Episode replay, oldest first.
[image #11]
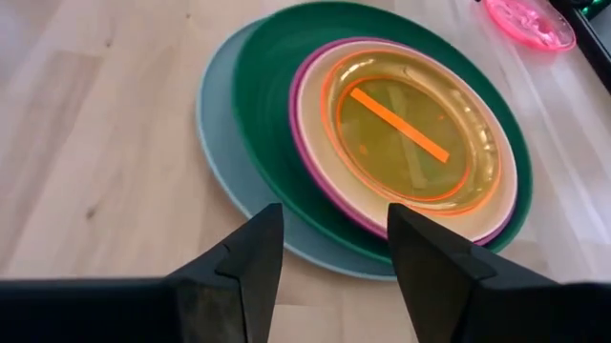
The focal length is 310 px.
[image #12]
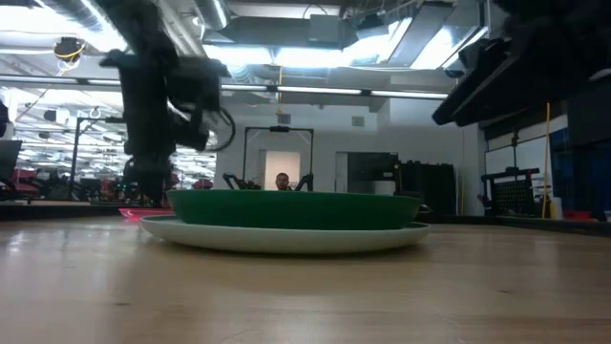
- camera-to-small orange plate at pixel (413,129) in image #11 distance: 25.8 cm
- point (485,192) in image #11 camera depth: 22.9 cm
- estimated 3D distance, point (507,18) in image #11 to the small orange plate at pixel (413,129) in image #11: 34.4 cm
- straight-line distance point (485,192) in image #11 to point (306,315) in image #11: 15.7 cm
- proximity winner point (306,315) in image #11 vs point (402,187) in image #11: point (306,315) in image #11
